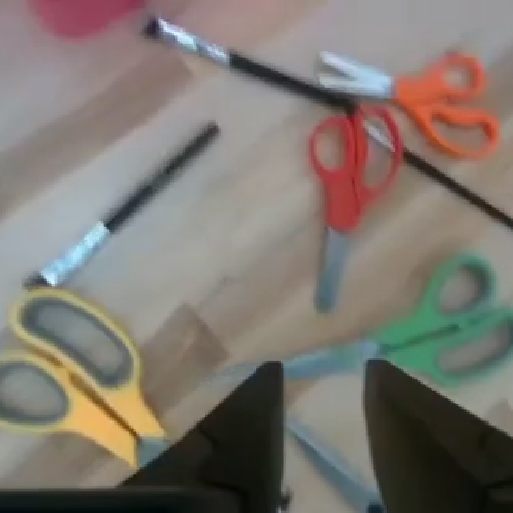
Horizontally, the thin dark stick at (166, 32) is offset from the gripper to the left.
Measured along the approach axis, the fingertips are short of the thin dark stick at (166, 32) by 22 centimetres.
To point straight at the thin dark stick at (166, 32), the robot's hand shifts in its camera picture up.
